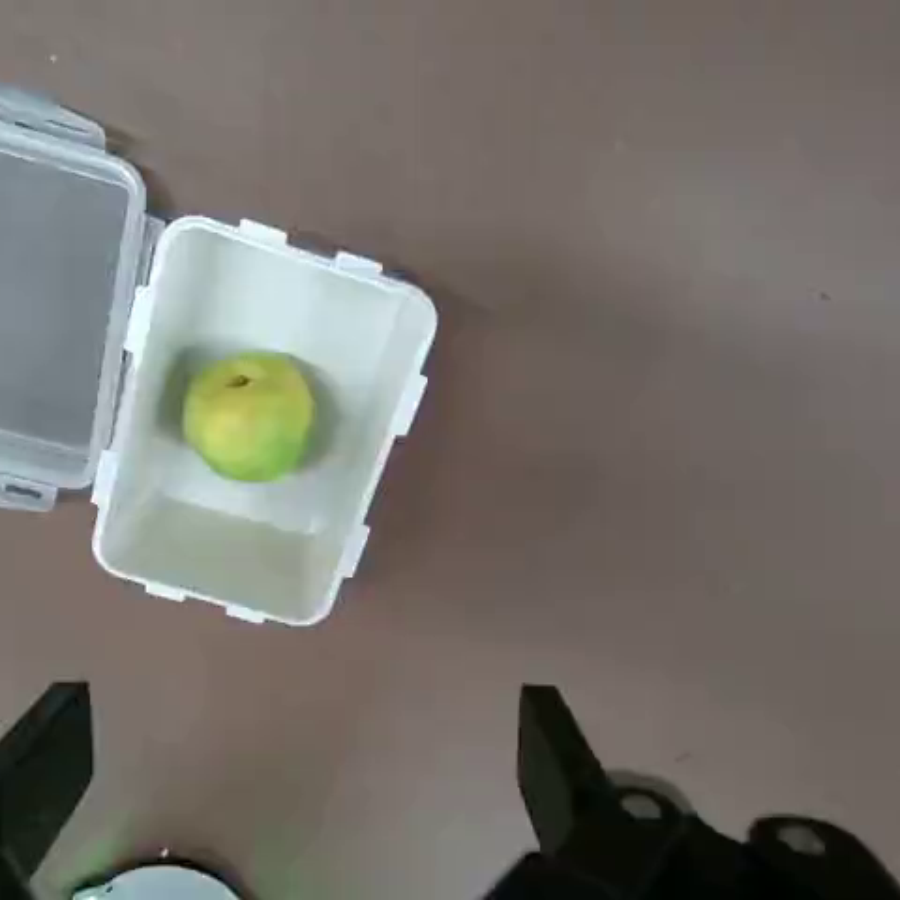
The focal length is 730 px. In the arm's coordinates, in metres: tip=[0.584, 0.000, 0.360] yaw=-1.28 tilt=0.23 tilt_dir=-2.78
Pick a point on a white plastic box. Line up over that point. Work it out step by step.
White plastic box: pixel (364, 359)
Where the gripper would land: (335, 352)
Error right in the image ≈ 0.019 m
Error up in the image ≈ -0.005 m
Image right, in the arm's axes = (cos(yaw), sin(yaw)) = (cos(-1.28), sin(-1.28)) = (0.287, -0.958)
Image up, in the arm's axes = (-sin(yaw), cos(yaw)) = (0.958, 0.287)
Move = error right × image right + error up × image up = 0.019 × (0.287, -0.958) + (-0.005) × (0.958, 0.287) = (0.001, -0.020) m
Goal = tip + move = (0.584, 0.000) + (0.001, -0.020) = (0.585, -0.020) m
Distance to move = √(0.001² + (-0.020)²) = 0.02002 m
Lined up before moving (within 0.02 m)? 0.02002 ≥ 0.02, so no
